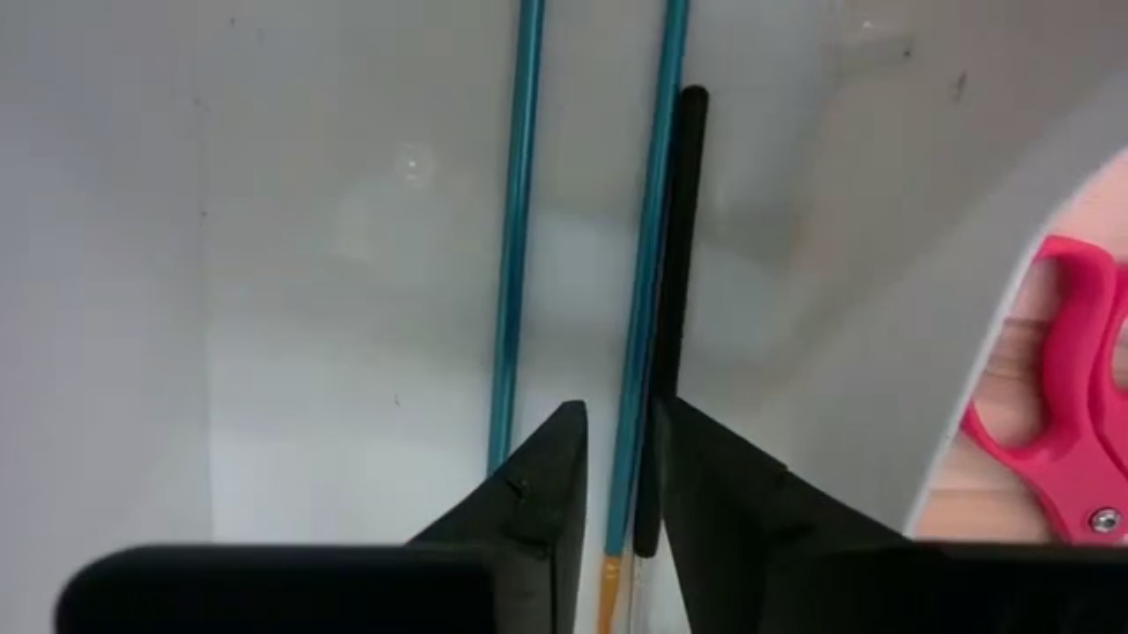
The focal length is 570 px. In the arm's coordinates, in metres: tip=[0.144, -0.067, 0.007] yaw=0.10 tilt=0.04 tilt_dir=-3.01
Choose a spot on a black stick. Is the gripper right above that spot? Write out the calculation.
Black stick: pixel (677, 265)
Where the gripper would land: (617, 373)
Gap right in the picture ≈ 0.013 m
Gap up in the picture ≈ 0.025 m
Picture right, in the arm's axes = (cos(yaw), sin(yaw)) = (cos(0.10), sin(0.10)) = (0.995, 0.100)
Picture up, in the arm's axes = (-sin(yaw), cos(yaw)) = (-0.100, 0.995)
Move = gap right × picture right + gap up × picture up = 0.013 × (0.995, 0.100) + 0.025 × (-0.100, 0.995) = (0.010, 0.026) m
Goal = tip + move = (0.144, -0.067) + (0.010, 0.026) = (0.154, -0.041) m
Distance to move = √(0.010² + 0.026²) = 0.028 m
Lined up (within 0.02 m)? 0.028 ≥ 0.02, so no
